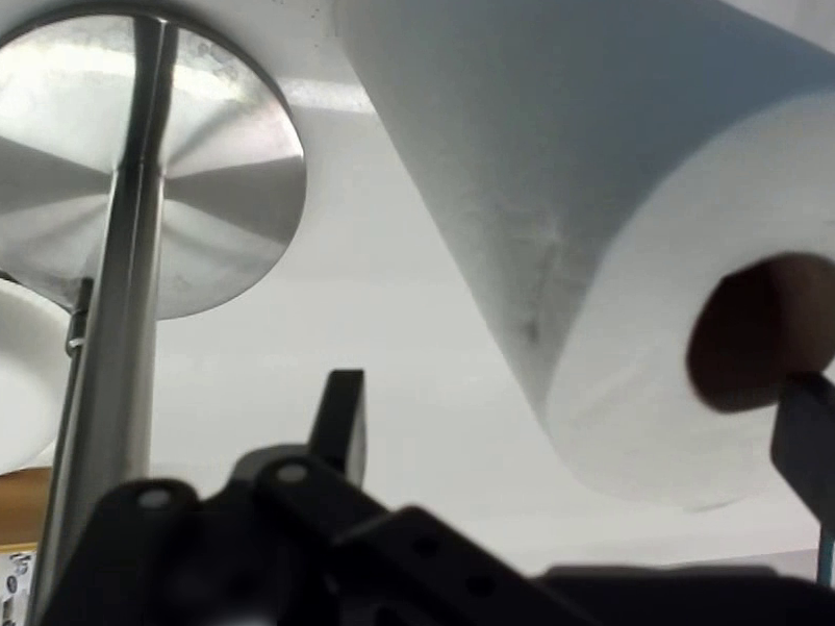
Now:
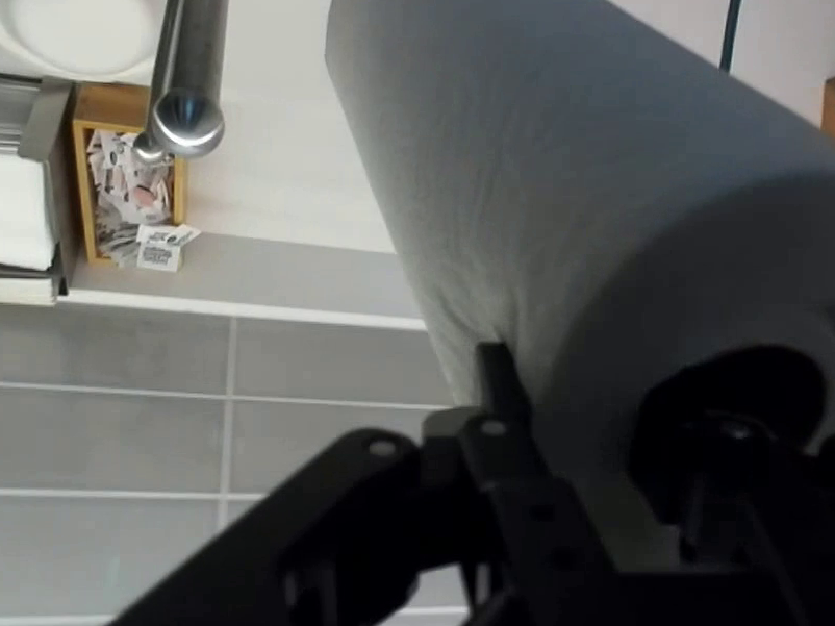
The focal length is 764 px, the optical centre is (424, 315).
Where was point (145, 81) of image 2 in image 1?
[48, 463]
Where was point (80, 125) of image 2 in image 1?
out of view
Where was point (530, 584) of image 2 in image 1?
on the gripper
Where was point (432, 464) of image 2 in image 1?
on the gripper
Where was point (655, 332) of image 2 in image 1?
moved
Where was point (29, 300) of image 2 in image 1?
out of view
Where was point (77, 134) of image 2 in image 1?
out of view
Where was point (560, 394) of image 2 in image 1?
moved
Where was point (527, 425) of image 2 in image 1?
on the gripper
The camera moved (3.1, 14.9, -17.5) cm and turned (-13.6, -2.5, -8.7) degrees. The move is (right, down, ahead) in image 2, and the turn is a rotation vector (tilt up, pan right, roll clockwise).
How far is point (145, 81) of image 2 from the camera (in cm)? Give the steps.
In image 1: (48, 463)
Lens distortion: small
Corrected for the turn = (48, 463) rotated by (13.6, 2.5, 8.7) degrees = (88, 225)
Shift in y = 225 - 81 = 144 px
Pixels from centre = 225 - 315 = -90 px
Depth = (focal length * move down - pixels from centre * move ahead) / shift = (764 * 14.9 - (-90) * (-17.5)) / 144 = (11383.6 - 1575) / 144 = 9808.6 / 144 = 68.1 cm
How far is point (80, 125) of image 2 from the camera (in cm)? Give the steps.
In image 1: out of view, so can't triangulate
Depth by eye: about 64.1 cm
